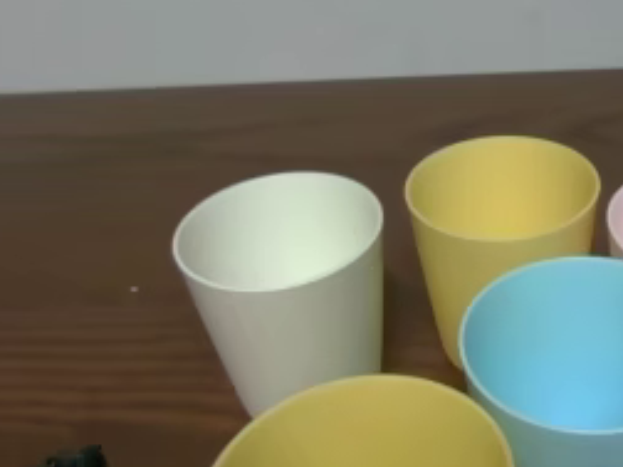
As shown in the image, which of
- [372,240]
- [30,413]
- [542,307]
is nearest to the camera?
[542,307]

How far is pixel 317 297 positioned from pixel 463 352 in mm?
64

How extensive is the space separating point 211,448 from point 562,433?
16.6 cm

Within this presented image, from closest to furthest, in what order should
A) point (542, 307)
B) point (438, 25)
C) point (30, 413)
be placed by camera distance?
point (542, 307) < point (30, 413) < point (438, 25)

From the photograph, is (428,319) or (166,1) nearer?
(428,319)

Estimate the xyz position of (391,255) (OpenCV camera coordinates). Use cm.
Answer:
(4.2, 1.1, 41.2)

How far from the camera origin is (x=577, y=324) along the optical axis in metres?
0.263

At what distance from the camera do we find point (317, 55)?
0.593 metres

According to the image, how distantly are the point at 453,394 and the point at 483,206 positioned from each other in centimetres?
13.9

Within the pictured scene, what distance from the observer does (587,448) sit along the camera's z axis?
0.658ft

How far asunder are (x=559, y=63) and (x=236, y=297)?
1.252ft

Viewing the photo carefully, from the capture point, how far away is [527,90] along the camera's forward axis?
0.550 meters

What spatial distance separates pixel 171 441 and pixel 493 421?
6.59 inches

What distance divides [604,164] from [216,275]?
25.3cm

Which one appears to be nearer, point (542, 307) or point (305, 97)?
point (542, 307)

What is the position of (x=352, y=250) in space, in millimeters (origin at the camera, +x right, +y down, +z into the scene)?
(17, 7, 323)

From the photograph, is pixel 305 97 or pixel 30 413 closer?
pixel 30 413

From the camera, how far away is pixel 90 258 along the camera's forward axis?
45.3 centimetres

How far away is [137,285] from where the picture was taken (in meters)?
0.427

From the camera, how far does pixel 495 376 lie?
258 millimetres

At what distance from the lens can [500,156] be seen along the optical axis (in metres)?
0.327

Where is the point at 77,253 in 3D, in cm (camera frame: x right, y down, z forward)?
(-12.0, 1.0, 46.0)

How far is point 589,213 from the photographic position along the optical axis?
0.284m
